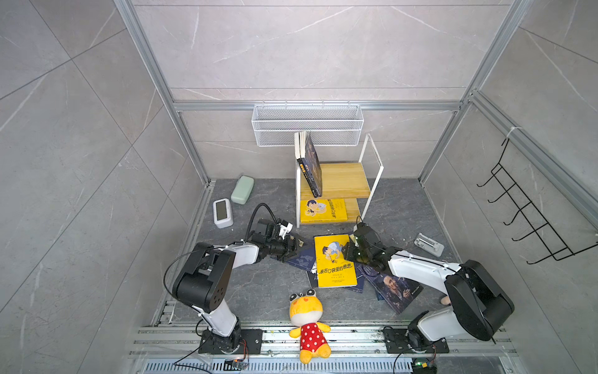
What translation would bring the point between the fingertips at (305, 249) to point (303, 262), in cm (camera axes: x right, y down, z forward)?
-0.6, 5.3, 1.5
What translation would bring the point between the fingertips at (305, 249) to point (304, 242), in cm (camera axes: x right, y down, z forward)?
-0.1, -3.9, -4.3
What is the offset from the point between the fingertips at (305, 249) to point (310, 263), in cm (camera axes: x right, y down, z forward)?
2.0, 5.6, 0.2
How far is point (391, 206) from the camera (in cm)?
112.3
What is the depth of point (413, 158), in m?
1.180
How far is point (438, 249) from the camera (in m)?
0.951
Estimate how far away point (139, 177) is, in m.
0.774
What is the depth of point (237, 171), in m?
1.233
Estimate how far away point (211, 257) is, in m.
0.535
